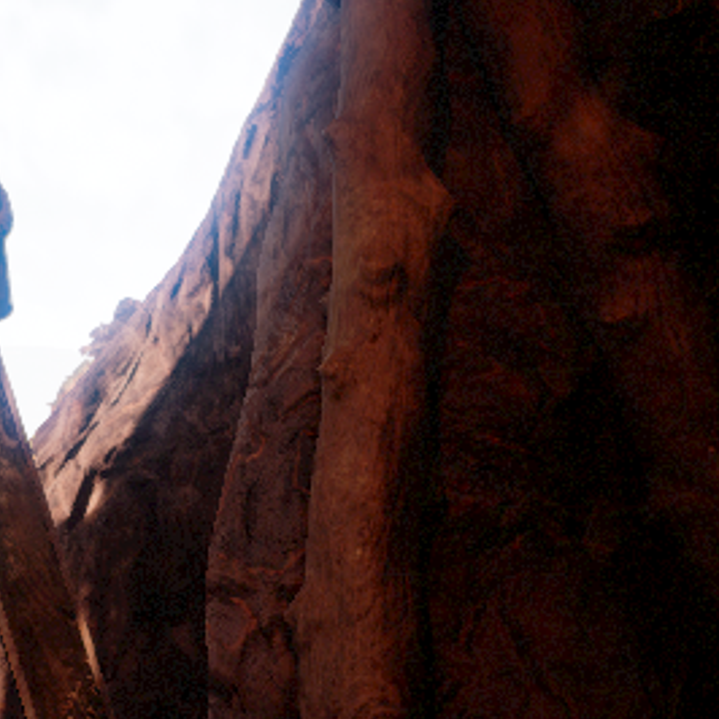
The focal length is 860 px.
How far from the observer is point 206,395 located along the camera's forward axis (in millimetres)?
5535

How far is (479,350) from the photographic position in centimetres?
359

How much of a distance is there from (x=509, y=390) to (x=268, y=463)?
3.18ft

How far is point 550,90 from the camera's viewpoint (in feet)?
12.0

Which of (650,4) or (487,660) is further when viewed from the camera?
(650,4)

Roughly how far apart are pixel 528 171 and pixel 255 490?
1802 mm

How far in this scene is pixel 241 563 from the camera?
3.39 m

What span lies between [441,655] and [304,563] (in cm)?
57

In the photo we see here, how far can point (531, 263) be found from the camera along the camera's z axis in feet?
12.6

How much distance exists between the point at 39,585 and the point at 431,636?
1419 millimetres

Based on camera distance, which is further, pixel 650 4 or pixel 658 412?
pixel 650 4

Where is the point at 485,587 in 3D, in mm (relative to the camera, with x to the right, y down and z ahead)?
(424, 834, 3249)

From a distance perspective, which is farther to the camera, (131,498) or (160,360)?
(160,360)

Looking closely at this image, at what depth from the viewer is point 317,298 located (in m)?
3.61

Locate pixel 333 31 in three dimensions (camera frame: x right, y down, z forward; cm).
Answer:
(-16, -155, 430)

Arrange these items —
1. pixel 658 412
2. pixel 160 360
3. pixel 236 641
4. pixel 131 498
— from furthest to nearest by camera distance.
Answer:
pixel 160 360 > pixel 131 498 > pixel 658 412 > pixel 236 641

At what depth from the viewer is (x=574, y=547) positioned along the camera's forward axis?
347cm

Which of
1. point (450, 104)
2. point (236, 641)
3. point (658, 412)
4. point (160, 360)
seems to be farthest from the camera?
point (160, 360)

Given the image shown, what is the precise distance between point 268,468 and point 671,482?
4.90ft

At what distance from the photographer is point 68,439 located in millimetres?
5794

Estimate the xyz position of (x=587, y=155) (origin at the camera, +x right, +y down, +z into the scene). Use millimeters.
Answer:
(814, -753, 3617)

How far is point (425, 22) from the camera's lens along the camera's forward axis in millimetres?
3581

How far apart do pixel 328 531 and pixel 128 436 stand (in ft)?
9.57
